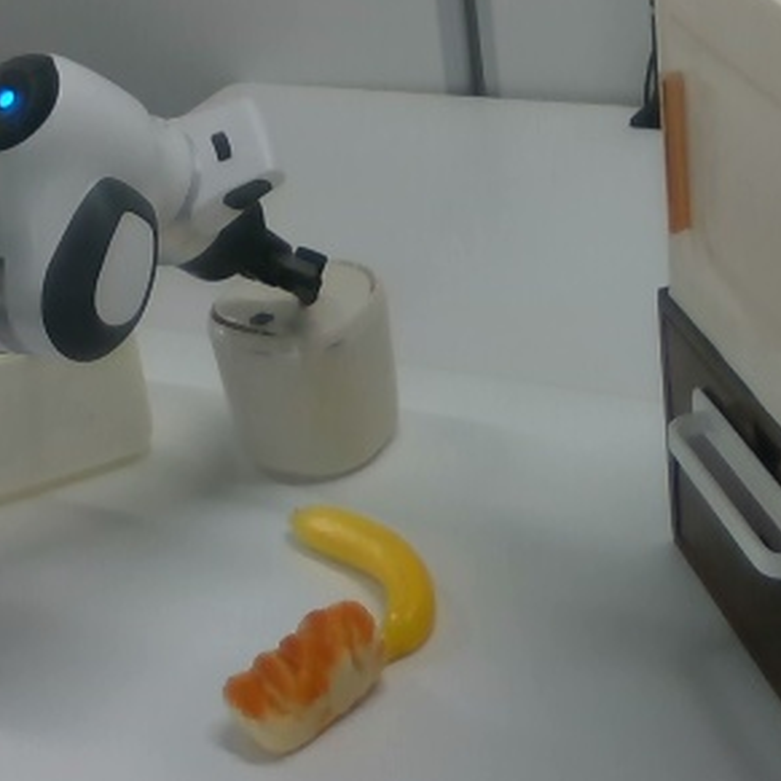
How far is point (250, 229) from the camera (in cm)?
113.6
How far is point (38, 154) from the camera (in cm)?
95.6
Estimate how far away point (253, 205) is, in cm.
114.1
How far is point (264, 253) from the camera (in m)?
1.16
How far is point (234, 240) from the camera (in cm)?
112.5
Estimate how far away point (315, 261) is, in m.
1.17
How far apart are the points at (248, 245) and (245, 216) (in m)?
0.02
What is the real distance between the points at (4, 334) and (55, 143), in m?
0.12
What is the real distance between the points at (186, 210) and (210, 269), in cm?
7.8
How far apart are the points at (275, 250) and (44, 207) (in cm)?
23.1
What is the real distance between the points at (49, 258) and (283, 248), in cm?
23.4
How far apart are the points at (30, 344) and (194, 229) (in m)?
0.15
